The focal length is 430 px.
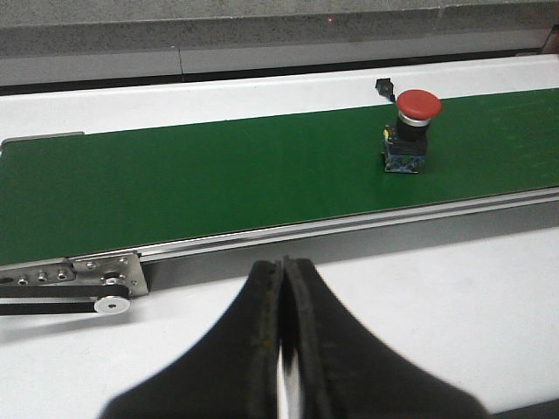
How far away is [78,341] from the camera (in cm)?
36.4

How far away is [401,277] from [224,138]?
224 millimetres

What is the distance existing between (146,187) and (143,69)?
0.277m

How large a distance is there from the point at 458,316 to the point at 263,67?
0.428 metres

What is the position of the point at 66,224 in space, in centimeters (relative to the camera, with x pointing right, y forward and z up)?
(-17.8, 36.1, -2.9)

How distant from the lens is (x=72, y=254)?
341 millimetres

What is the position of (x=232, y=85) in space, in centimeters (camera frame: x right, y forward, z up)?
(-6.9, 62.3, 15.2)

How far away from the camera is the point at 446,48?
26.53 inches

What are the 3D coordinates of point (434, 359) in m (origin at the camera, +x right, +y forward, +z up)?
(0.131, 0.366, -0.143)

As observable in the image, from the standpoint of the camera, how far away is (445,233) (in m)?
0.456

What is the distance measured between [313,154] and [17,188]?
27.3 centimetres

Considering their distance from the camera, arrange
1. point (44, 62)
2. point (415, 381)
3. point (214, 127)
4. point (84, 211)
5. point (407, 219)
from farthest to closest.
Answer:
1. point (44, 62)
2. point (214, 127)
3. point (407, 219)
4. point (84, 211)
5. point (415, 381)

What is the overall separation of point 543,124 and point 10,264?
525mm

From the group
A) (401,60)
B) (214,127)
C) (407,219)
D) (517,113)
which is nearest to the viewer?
(407,219)

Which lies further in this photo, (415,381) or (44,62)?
(44,62)

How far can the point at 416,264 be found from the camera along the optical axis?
0.429 meters

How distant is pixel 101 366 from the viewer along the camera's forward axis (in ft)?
1.152

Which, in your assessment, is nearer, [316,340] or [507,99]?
[316,340]

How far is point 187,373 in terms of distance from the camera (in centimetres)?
6.4

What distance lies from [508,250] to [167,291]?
0.344 meters

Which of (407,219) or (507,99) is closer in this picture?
(407,219)

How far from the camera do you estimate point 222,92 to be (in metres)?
0.611

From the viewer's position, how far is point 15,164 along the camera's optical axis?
1.327 feet
